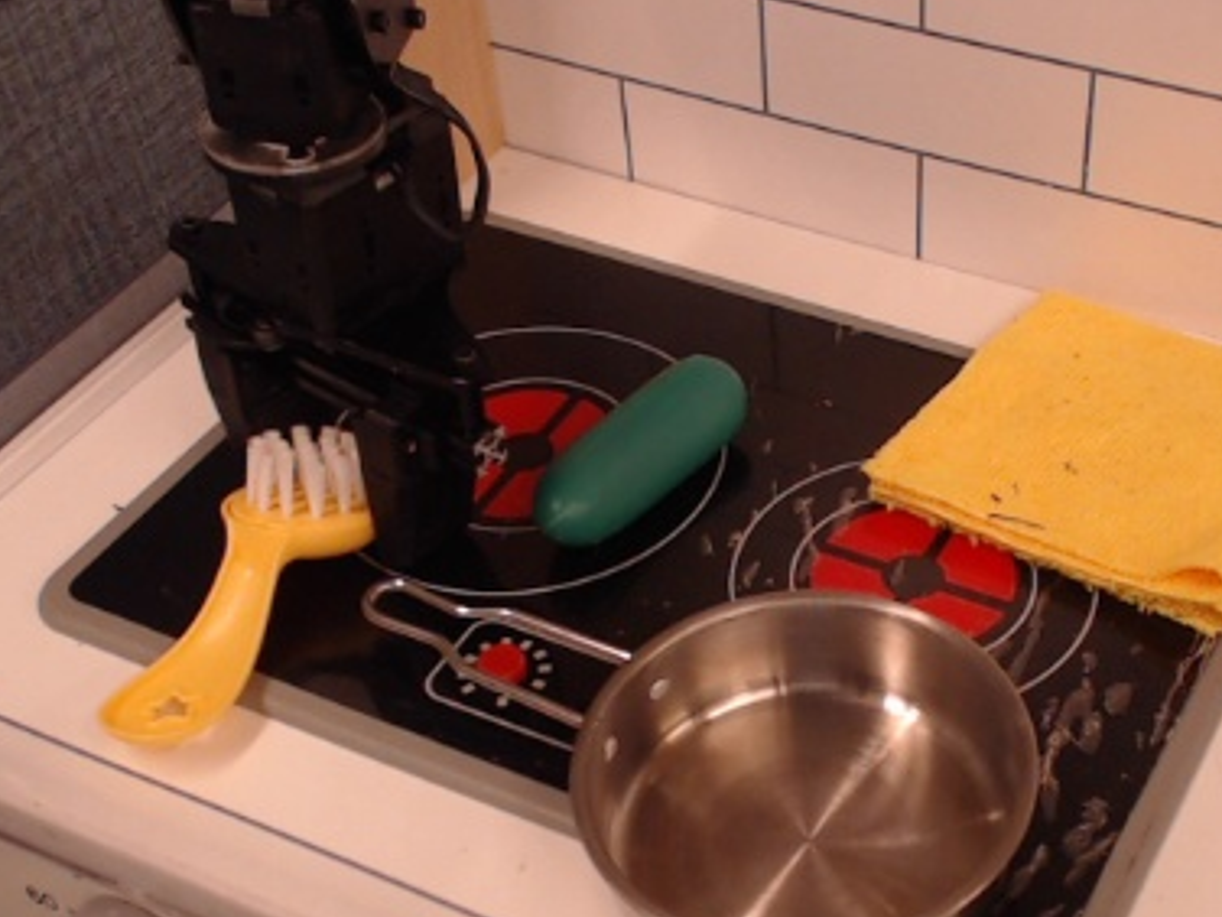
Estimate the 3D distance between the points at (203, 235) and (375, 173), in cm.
6.6
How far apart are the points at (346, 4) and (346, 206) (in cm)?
5.0
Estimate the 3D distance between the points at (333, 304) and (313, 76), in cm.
5.6
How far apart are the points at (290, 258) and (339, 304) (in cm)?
1.5
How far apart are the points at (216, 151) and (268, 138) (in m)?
0.01
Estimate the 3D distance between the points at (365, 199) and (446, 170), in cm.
2.6
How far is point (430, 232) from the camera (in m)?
0.47
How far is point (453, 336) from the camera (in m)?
0.46
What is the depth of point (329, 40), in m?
0.42
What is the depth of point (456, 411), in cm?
45.8
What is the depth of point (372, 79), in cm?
43.0
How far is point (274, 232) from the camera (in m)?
0.45
